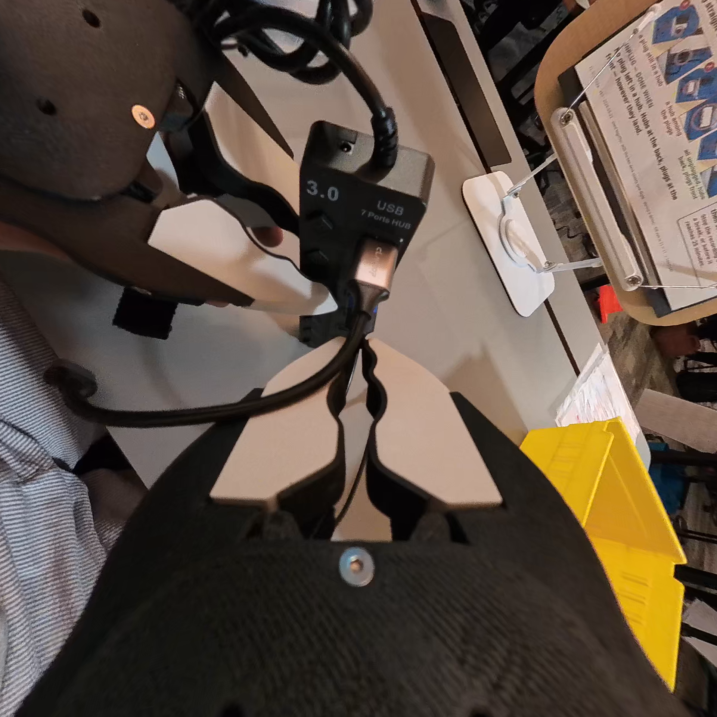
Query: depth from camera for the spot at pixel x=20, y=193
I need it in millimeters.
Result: Approximately 78 mm
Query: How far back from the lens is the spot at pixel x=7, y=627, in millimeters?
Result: Approximately 174 mm
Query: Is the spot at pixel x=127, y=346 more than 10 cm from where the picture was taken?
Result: Yes
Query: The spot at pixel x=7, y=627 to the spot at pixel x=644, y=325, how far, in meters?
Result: Approximately 4.637 m
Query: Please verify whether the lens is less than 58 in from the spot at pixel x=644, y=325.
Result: No
